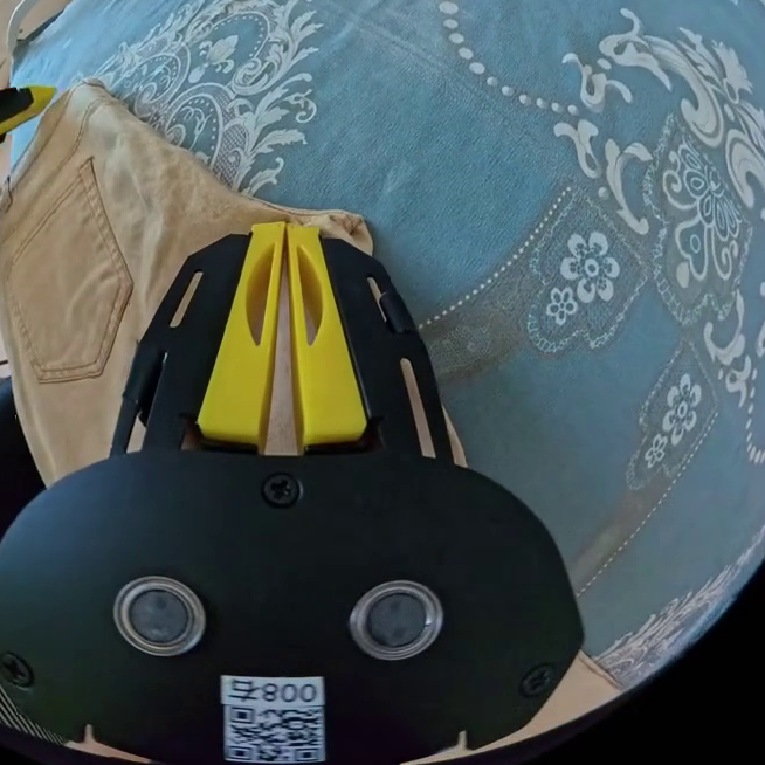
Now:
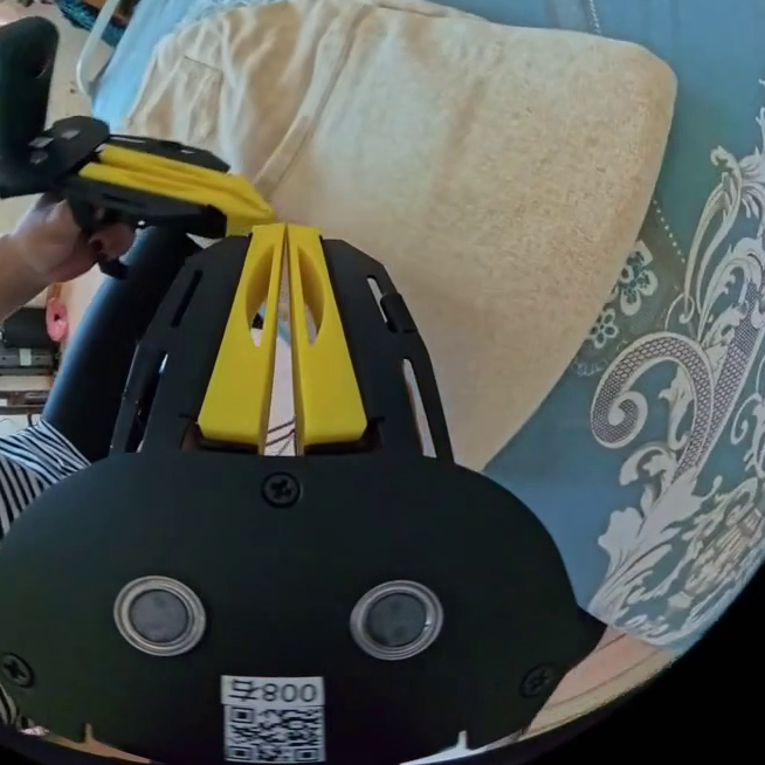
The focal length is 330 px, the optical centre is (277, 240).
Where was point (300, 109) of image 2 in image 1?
hidden
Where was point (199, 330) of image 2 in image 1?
on the gripper
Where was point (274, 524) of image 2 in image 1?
on the gripper
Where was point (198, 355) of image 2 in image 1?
on the gripper
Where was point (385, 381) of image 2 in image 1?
on the gripper
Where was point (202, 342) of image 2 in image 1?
on the gripper
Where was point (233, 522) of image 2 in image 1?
on the gripper
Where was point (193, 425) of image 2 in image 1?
on the gripper
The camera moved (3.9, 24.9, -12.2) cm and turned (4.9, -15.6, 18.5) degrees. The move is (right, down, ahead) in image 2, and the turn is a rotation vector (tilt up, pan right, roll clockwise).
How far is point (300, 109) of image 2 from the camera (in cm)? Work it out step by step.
Same point in image 1: hidden, so can't triangulate
Estimated depth ≈ 24.8 cm
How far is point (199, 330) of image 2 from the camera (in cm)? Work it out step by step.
Same point in image 1: it moves with the camera, so can't triangulate
Estimated depth ≈ 7.9 cm
